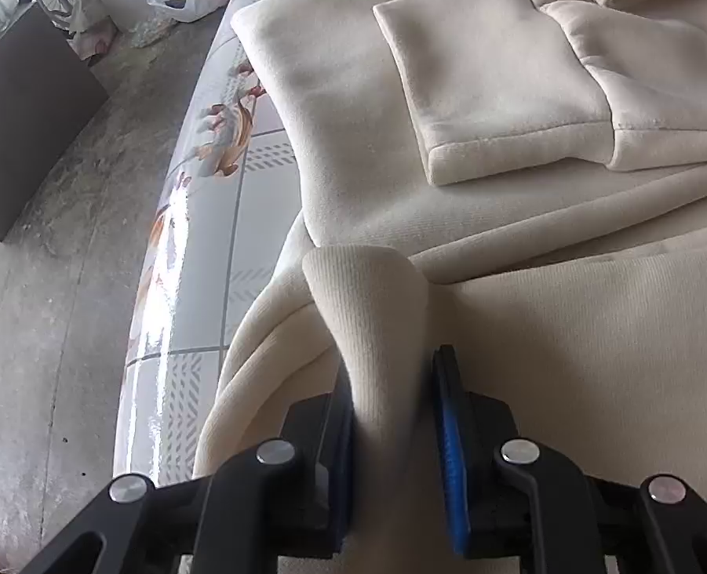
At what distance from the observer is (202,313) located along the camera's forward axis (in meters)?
0.17

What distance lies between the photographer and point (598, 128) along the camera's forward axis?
5.32 inches

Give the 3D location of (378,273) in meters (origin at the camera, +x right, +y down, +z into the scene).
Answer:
(0.006, -0.003, 0.114)

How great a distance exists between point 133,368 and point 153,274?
0.04 meters

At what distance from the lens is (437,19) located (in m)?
0.18

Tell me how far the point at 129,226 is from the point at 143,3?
3.148 ft

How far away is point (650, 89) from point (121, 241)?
3.301 feet

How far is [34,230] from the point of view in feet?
3.55

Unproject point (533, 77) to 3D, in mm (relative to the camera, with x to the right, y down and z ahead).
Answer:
(64, -75, 152)

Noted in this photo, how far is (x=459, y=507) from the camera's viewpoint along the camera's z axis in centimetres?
7.1

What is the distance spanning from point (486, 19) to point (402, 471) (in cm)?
17.2

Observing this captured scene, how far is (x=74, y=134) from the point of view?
1.18 m

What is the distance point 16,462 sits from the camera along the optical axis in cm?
79.0

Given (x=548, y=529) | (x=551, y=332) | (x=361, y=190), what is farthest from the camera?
(x=361, y=190)

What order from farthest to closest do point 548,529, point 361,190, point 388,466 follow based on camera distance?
point 361,190, point 388,466, point 548,529

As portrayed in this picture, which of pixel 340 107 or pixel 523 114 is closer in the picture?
pixel 523 114

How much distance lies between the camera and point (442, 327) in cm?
13.0

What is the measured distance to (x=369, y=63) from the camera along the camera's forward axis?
18.8 centimetres

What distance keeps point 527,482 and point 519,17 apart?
174 millimetres

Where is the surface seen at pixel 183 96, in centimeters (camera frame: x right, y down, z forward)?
(-44.6, -47.7, 111.5)

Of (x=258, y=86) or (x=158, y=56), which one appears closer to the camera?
(x=258, y=86)

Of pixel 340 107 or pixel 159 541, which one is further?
pixel 340 107

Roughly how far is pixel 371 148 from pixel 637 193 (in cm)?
9.3
